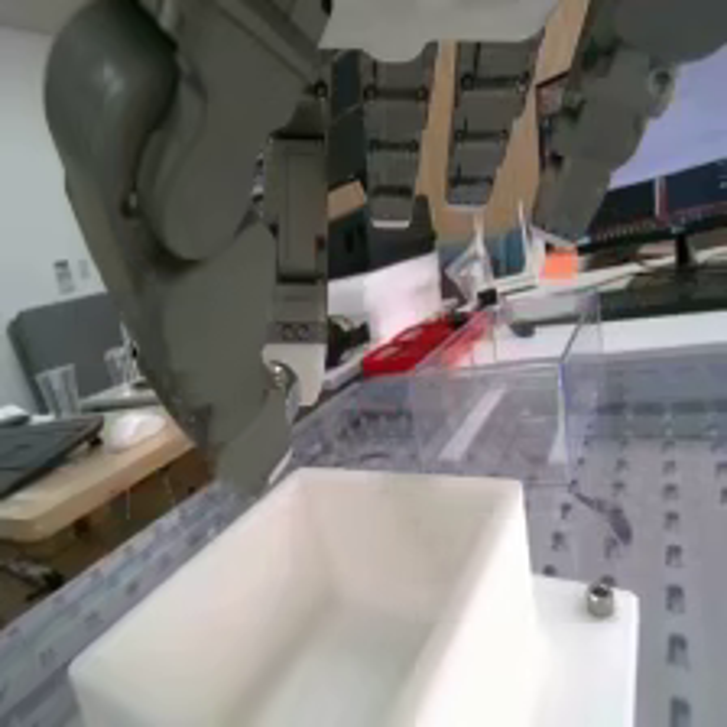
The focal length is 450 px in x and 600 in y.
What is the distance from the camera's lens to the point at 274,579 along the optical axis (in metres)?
0.184

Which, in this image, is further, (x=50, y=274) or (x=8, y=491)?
(x=50, y=274)

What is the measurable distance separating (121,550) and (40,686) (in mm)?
114

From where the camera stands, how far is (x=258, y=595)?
0.581 feet

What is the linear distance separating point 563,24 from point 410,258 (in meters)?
1.857

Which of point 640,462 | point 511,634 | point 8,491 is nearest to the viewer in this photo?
point 511,634

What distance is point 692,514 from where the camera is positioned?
21.9cm

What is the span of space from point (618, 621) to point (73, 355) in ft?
11.148

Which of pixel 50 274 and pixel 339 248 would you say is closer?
pixel 339 248

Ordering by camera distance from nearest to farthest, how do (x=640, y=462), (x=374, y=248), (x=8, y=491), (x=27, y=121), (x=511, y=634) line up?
(x=511, y=634) < (x=640, y=462) < (x=8, y=491) < (x=374, y=248) < (x=27, y=121)

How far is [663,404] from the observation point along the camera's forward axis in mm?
331

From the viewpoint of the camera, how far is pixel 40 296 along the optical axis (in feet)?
10.247

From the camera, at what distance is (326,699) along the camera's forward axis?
0.165 m

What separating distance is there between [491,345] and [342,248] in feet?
3.090

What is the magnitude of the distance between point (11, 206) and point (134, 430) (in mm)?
3196

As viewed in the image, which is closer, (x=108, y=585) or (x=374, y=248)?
(x=108, y=585)

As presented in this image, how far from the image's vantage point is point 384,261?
127.8 cm

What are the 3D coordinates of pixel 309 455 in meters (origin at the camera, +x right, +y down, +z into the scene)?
(-0.055, 0.067, 0.423)

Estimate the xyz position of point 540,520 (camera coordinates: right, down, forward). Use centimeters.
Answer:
(9.5, 6.6, 24.4)

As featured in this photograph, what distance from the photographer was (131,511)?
236.4cm

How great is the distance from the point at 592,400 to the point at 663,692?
218 mm

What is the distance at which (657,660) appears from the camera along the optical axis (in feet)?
0.518

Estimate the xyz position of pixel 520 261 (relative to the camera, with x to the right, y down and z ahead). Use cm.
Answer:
(84.6, -42.1, 246.0)
